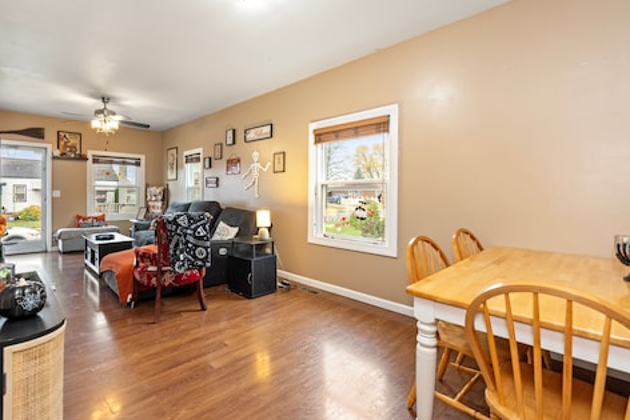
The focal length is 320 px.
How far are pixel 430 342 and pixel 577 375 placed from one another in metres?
1.58

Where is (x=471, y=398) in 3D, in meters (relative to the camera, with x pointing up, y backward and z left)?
(-1.08, -2.00, -0.88)

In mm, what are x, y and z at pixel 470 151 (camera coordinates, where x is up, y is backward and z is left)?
(490, -2782, -1245)

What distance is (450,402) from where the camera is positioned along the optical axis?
1695mm

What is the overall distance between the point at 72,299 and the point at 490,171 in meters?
4.20

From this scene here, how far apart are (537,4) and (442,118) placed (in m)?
0.95

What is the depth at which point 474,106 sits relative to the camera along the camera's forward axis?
274 centimetres

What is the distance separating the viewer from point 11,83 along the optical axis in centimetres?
375

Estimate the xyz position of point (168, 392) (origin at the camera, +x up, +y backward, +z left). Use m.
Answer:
(-1.07, -1.82, 0.87)

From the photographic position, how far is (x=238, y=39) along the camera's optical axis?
290 centimetres

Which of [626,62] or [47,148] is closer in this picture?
[626,62]

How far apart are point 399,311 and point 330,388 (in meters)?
1.40

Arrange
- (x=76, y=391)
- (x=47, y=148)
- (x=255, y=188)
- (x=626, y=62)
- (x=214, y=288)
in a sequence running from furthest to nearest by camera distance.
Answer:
(x=47, y=148) > (x=255, y=188) > (x=214, y=288) > (x=626, y=62) > (x=76, y=391)

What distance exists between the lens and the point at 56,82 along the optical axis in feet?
12.3

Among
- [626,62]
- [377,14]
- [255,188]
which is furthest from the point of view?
[255,188]

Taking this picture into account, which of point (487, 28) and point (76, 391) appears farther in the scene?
point (487, 28)

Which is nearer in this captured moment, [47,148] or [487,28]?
[487,28]

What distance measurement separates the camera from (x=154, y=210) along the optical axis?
6570mm

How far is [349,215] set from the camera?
370 centimetres

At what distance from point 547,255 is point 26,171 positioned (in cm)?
769

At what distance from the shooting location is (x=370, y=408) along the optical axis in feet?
6.04

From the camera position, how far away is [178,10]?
93.5 inches

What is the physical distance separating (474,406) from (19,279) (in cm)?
238
